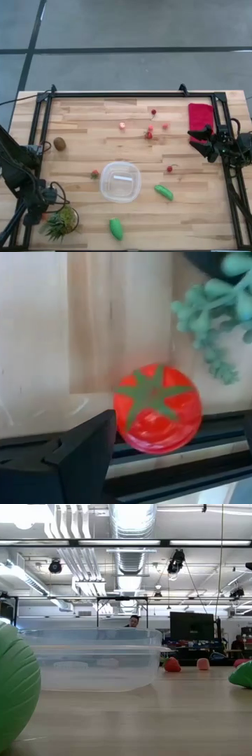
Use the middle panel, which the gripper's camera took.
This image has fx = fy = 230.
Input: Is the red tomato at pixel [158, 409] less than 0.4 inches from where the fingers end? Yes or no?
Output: no
